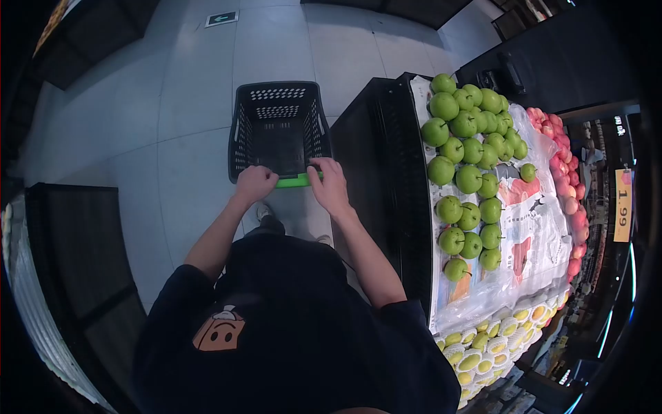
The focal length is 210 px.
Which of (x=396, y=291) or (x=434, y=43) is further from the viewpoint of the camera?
(x=434, y=43)

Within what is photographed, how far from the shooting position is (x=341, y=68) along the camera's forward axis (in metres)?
1.457

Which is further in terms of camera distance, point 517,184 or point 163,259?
point 163,259

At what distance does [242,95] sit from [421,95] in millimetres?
735

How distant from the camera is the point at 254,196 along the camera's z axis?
0.458m

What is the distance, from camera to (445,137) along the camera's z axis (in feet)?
1.442

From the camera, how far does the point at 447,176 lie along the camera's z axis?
0.456m

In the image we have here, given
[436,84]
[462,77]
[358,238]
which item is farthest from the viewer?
[462,77]

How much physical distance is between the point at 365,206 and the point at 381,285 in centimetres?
41.1

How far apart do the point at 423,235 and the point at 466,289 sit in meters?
0.293

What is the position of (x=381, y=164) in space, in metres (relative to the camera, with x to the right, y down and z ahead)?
(0.176, -0.095, 0.650)

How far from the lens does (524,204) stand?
481 millimetres

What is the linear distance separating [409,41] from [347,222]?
82.10 inches

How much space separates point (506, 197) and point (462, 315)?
39.7 cm

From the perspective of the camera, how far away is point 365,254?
1.331ft

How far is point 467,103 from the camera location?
0.456 meters

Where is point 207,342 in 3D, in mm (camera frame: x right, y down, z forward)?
(-121, 151, 154)

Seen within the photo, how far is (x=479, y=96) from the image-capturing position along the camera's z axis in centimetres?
48.7

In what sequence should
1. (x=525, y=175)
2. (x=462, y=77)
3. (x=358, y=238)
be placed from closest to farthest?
(x=358, y=238)
(x=525, y=175)
(x=462, y=77)

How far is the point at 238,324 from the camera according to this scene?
18.7 cm

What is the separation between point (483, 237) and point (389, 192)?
33.8 cm

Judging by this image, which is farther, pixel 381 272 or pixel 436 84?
pixel 436 84

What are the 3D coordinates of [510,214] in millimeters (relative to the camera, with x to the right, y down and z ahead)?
(619, 65, 508)
